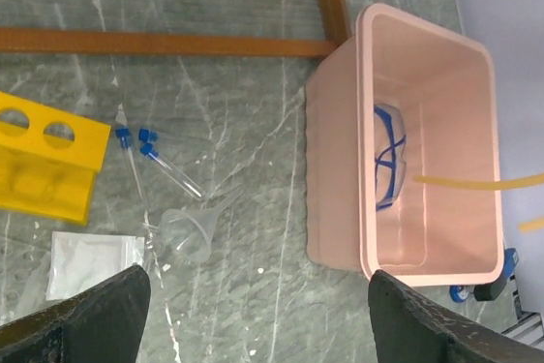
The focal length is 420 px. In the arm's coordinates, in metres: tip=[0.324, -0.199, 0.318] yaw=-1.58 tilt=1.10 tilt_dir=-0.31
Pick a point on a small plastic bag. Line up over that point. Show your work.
Small plastic bag: at (89, 256)
Where the gripper would land: (112, 274)
Gap right in the picture ≈ -0.024 m
Gap up in the picture ≈ 0.017 m
Picture right, in the arm's axes = (cos(yaw), sin(yaw)) = (cos(-1.58), sin(-1.58)) = (-0.009, -1.000)
Picture up, in the arm's axes = (-sin(yaw), cos(yaw)) = (1.000, -0.009)
Move = gap right × picture right + gap up × picture up = -0.024 × (-0.009, -1.000) + 0.017 × (1.000, -0.009) = (0.017, 0.024) m
Goal = tip + move = (0.324, -0.199) + (0.017, 0.024) = (0.341, -0.175) m
Length of the move = √(0.017² + 0.024²) = 0.029 m
Lined up to begin with (within 0.02 m)? 0.029 ≥ 0.02, so no
